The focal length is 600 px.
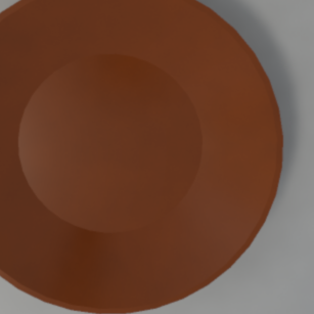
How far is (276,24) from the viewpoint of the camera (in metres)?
0.295

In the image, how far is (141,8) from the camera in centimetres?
27.3

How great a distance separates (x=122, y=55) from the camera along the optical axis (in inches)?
11.45

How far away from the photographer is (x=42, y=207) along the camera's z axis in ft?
1.010

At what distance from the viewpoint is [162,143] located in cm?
30.3

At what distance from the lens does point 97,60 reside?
29.1cm

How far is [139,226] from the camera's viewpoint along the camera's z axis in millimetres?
314

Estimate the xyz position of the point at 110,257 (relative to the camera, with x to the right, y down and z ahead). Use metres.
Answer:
(-0.024, 0.051, 0.312)

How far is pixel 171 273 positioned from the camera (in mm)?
307

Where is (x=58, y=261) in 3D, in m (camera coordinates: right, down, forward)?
(-0.050, 0.053, 0.307)

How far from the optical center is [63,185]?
30.6 cm

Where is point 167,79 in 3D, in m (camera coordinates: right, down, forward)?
(0.005, -0.038, 0.295)
